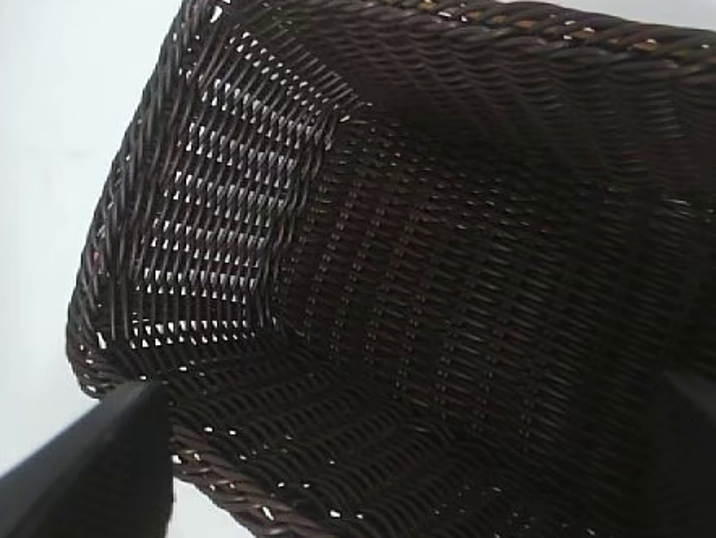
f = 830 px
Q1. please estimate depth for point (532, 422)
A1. 32.6 centimeters.

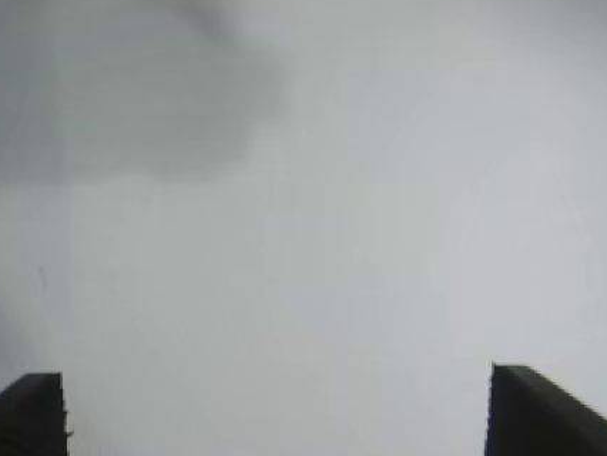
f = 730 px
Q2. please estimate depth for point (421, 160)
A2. 27.4 centimeters.

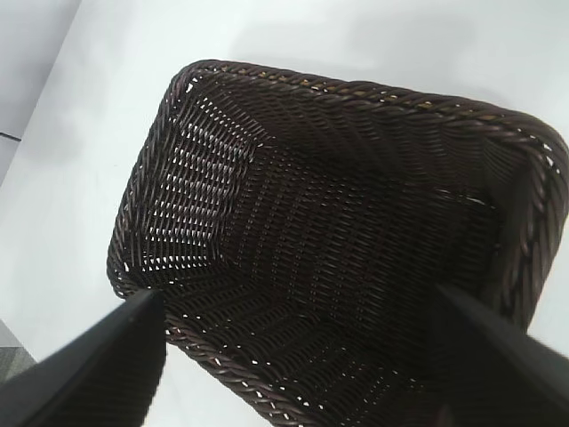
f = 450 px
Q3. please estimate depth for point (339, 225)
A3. 35.4 centimeters.

